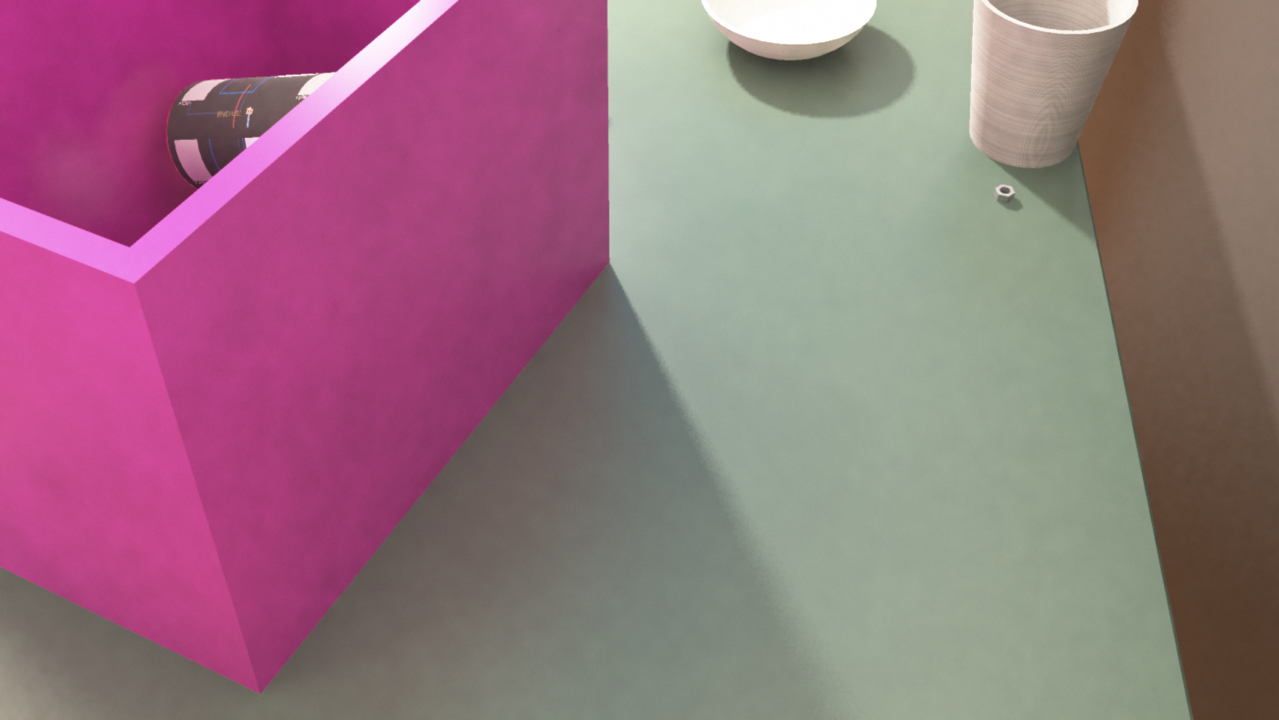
- Distance of the bowl at x=789, y=25 from the lens? I need it in inches.
- 37.3 inches
- how far away is the cup at x=1040, y=74 from the camera in this shot
I need it in inches.
- 31.3 inches
- Determine the additional camera distance of the nut at x=1004, y=194 over the surface at x=281, y=290. I need it in inches.
- 12.2 inches
- Between the nut at x=1004, y=194 and the cup at x=1040, y=74, what's the distance? I need it in inches.
- 2.7 inches
